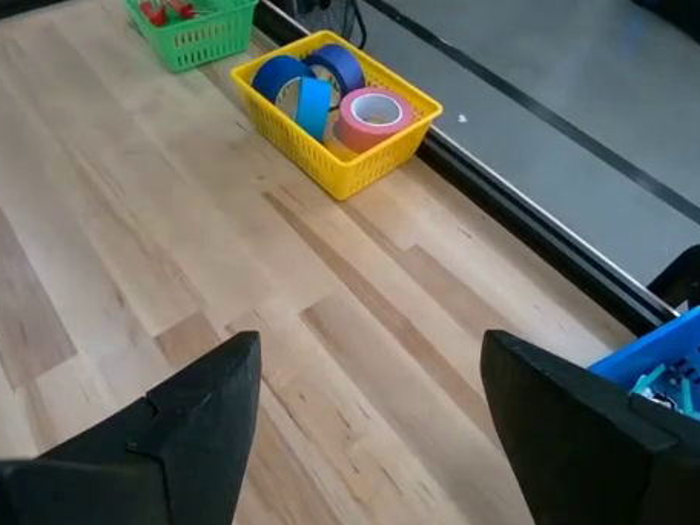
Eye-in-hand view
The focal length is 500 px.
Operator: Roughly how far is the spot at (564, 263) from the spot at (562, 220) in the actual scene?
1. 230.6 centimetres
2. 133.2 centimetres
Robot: 2
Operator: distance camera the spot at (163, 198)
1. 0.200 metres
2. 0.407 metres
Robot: 2
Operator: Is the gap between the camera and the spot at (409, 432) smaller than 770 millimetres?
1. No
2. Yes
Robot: 2
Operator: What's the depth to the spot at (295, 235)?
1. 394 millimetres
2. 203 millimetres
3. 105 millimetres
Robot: 1
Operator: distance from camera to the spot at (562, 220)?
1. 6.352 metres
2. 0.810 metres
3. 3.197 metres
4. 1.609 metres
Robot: 4
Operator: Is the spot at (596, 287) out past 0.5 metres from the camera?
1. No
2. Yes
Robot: 1
